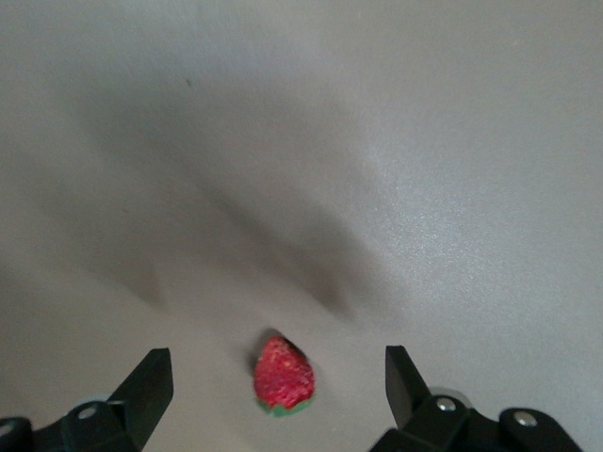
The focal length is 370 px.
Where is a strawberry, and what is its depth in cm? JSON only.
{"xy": [284, 374], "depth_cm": 17.8}
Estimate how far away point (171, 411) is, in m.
0.205
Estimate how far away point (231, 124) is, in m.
0.175
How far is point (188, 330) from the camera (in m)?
0.196
